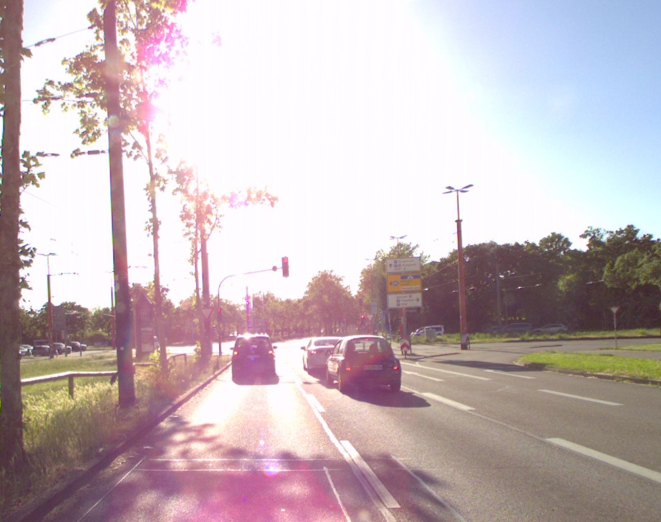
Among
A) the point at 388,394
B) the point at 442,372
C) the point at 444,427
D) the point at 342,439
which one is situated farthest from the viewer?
the point at 442,372

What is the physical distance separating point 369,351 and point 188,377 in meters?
5.51

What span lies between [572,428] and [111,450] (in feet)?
22.6

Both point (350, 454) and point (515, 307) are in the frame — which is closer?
point (350, 454)

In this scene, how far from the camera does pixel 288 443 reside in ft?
23.3

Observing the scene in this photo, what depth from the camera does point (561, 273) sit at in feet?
256

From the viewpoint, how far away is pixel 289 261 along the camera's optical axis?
29.0 m

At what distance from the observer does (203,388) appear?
14.7 m

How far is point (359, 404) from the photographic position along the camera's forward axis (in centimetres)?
1131

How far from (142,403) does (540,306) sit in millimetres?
79004

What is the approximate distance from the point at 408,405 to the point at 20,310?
8.23 m

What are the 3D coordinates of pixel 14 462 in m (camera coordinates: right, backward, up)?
(-3.39, -4.90, -2.09)

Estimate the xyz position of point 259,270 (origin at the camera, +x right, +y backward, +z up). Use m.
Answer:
(-4.15, -29.46, -0.56)

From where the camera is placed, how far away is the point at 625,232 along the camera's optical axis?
267 ft

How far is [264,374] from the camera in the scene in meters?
20.5

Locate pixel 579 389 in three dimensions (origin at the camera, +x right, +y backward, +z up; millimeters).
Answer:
(6104, -13902, -3238)

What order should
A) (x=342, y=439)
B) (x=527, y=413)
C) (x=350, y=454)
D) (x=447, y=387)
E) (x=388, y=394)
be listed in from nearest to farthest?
(x=350, y=454)
(x=342, y=439)
(x=527, y=413)
(x=388, y=394)
(x=447, y=387)

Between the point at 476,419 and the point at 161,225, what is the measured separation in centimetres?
1036

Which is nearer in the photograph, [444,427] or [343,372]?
[444,427]

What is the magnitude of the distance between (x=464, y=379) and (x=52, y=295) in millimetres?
56399

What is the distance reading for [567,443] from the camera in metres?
7.40

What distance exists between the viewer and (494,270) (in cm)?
7860

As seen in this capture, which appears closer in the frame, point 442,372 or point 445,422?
point 445,422
